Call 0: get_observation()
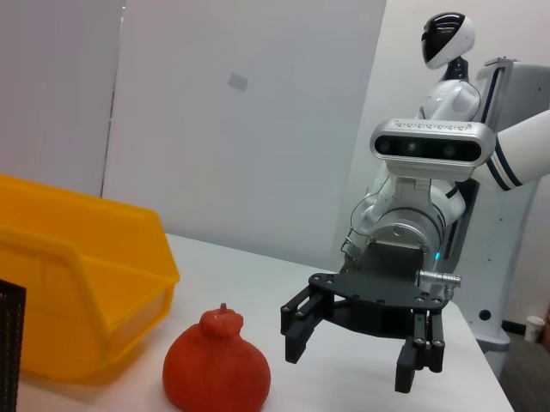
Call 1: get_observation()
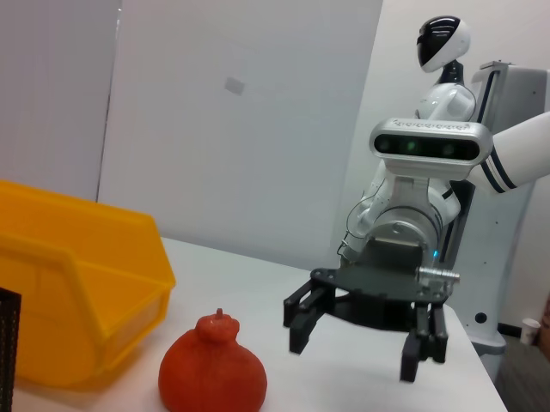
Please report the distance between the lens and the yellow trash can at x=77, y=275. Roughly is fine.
I'd say 0.4 meters.
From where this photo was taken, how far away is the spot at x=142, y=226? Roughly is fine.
0.5 meters.
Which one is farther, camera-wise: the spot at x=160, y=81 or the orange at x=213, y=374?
It would be the spot at x=160, y=81.
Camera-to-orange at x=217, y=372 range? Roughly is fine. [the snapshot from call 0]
0.4 meters from the camera.
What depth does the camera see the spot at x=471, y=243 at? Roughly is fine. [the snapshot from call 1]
It's roughly 2.0 meters from the lens.
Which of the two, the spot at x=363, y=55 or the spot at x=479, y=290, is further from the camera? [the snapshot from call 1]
The spot at x=479, y=290 is more distant.
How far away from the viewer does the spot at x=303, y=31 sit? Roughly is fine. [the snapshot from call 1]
0.8 meters from the camera.
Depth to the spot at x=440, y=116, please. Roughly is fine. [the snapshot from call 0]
1.9 meters.
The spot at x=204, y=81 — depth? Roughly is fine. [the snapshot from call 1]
Somewhere near 0.9 meters.
